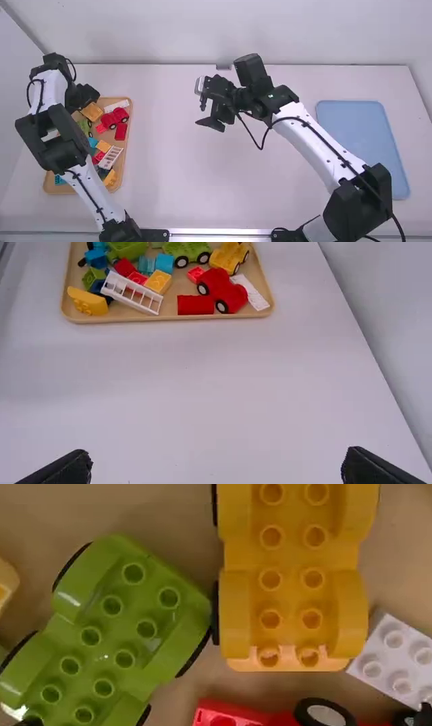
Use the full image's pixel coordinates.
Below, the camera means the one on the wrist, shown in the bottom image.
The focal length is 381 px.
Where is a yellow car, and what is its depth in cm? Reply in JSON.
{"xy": [294, 547], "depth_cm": 14.2}
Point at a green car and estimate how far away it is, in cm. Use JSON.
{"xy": [108, 645], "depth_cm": 15.3}
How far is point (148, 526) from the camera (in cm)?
16.2
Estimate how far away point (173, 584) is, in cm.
14.8
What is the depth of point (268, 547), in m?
0.140
